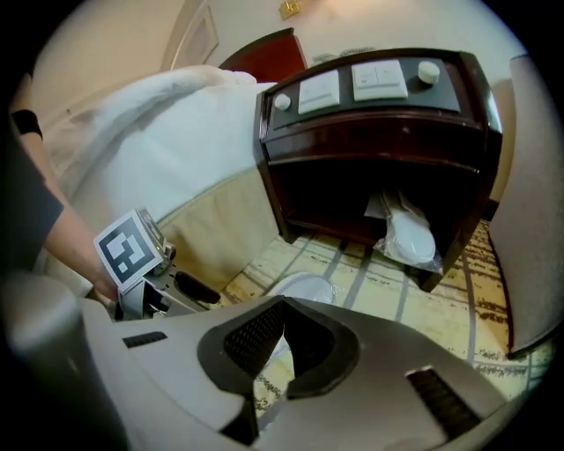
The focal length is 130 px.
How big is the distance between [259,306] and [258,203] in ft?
1.22

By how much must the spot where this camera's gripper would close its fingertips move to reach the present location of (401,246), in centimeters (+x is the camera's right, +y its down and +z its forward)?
(22.7, -2.0, 8.8)

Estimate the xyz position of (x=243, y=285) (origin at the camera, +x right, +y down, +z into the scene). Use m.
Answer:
(-0.119, 0.184, 0.399)

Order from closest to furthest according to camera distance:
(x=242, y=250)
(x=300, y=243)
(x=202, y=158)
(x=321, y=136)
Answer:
(x=321, y=136) < (x=202, y=158) < (x=242, y=250) < (x=300, y=243)

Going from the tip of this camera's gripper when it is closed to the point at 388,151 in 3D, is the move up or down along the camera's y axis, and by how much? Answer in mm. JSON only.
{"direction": "up", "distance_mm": 176}

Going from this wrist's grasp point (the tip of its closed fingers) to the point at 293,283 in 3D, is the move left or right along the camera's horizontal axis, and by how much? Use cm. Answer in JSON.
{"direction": "right", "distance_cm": 3.5}

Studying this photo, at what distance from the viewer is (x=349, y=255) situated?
38.6 centimetres

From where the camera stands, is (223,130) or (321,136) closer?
(321,136)

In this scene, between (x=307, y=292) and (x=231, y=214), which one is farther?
(x=231, y=214)

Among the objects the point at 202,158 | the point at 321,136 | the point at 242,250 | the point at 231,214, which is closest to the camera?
the point at 321,136

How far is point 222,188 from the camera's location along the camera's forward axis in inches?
12.82

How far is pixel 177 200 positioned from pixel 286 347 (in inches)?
15.90

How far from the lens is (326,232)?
35.8 centimetres

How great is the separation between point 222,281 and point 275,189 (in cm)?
33.3

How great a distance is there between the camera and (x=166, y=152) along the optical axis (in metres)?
0.21

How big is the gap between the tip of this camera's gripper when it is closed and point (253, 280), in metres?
0.33

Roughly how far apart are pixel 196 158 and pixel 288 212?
31.4cm

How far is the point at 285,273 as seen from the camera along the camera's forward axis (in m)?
0.40

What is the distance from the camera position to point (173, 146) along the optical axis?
21.3 centimetres

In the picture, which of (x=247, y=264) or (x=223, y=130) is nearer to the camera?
(x=223, y=130)

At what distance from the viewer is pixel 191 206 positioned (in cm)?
27.8

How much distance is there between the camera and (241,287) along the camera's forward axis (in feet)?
1.29

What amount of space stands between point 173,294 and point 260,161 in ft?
1.20

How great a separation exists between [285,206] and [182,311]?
1.249 feet

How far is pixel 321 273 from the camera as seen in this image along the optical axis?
368 mm

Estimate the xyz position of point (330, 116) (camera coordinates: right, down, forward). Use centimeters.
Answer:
(8.9, -20.2, 19.2)

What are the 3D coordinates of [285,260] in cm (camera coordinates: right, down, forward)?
(1.4, 10.9, 44.7)
